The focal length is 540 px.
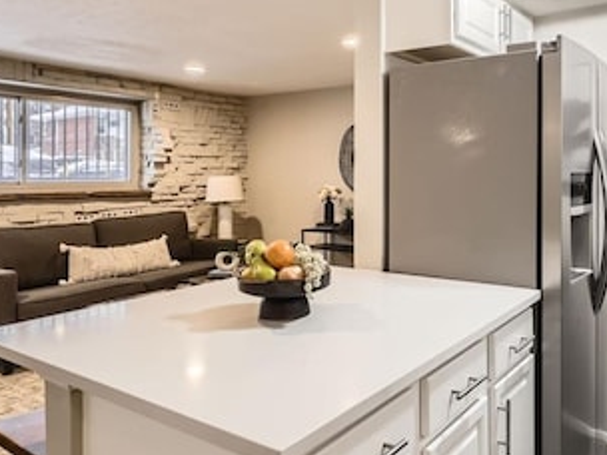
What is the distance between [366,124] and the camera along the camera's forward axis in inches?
91.3

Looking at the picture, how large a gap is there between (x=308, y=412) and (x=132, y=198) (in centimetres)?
518

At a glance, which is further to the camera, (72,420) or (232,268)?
(232,268)

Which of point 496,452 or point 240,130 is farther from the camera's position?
point 240,130

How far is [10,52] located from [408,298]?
405 centimetres

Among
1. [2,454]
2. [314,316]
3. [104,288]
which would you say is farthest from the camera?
[104,288]

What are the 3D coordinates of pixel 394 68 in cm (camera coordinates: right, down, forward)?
(40, -68, 224)

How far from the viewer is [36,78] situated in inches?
196

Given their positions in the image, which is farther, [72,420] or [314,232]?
[314,232]

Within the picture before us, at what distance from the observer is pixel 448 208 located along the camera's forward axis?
2.05 meters

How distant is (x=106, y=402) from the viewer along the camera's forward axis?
131 centimetres

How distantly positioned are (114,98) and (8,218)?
1525 millimetres

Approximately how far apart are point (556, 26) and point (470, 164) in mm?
1170

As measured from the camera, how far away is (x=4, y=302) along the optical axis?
4178 millimetres

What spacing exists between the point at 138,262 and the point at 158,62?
1.73m

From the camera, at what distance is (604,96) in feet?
6.56

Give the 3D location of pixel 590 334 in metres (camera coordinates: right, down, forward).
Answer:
(1.12, 0.42, 1.99)

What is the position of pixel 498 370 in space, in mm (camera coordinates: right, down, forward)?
(597, 431, 1603)

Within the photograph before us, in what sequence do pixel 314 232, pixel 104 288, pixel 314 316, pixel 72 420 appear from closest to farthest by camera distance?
pixel 72 420
pixel 314 316
pixel 104 288
pixel 314 232

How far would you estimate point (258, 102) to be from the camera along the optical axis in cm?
674

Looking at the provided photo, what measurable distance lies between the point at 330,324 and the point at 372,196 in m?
0.88

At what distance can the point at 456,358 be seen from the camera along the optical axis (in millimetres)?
1403

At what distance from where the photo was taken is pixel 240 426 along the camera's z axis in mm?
985
